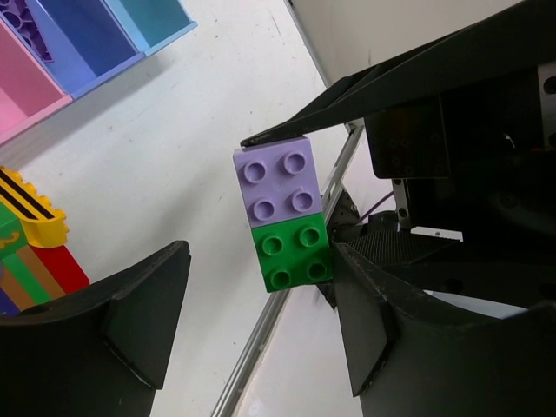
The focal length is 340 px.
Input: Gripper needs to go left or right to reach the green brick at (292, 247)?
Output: right
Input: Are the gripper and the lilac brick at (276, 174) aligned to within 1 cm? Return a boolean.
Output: false
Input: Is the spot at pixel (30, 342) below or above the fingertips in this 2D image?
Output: below
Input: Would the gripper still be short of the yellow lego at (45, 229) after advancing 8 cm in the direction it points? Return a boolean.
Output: false
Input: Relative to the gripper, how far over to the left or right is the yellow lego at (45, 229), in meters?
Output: left: 0.150 m
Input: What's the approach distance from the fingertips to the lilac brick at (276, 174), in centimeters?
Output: 1.8 cm
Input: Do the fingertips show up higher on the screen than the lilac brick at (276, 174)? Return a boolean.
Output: false
